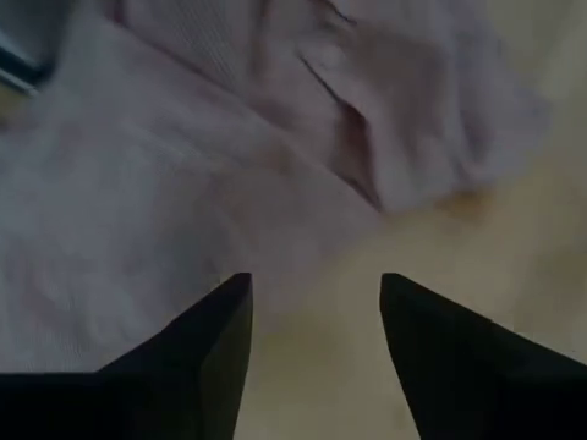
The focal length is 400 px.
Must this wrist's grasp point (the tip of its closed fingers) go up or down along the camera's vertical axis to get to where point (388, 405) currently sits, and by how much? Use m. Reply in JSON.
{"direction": "down", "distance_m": 0.095}

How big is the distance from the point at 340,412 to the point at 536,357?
7.92 inches

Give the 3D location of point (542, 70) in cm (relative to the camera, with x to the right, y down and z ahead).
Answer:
(19.6, -11.8, 31.6)

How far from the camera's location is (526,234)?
28.3cm

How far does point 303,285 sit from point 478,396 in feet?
0.632

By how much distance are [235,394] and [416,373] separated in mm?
39

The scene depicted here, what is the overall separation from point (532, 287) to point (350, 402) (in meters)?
0.149

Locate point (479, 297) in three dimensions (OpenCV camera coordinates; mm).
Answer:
(125, 52, 268)

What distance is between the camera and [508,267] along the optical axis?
276mm

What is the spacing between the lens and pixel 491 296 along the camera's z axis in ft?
0.885

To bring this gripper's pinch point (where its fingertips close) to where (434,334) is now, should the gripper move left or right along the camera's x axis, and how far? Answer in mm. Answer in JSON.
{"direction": "right", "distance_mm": 20}

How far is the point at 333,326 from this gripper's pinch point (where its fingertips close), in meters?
0.151

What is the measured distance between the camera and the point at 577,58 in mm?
323

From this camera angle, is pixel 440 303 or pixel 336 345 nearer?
pixel 440 303

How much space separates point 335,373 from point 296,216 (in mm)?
101

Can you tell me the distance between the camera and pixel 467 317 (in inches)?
3.21

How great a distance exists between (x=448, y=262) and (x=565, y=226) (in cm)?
9.6

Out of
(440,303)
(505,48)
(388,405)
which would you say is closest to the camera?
(440,303)

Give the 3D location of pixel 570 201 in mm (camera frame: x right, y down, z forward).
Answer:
(203, -14, 294)

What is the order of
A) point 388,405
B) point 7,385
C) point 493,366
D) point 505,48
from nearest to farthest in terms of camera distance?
1. point 7,385
2. point 493,366
3. point 388,405
4. point 505,48

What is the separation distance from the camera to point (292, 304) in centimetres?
25.1

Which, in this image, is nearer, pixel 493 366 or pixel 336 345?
pixel 493 366

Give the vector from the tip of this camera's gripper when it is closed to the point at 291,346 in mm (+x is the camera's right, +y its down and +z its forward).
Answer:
(-8, 59, 136)

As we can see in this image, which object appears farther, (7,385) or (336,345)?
(336,345)

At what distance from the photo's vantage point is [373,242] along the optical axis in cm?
26.7

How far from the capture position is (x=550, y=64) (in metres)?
0.318

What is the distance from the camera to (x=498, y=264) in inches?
10.85
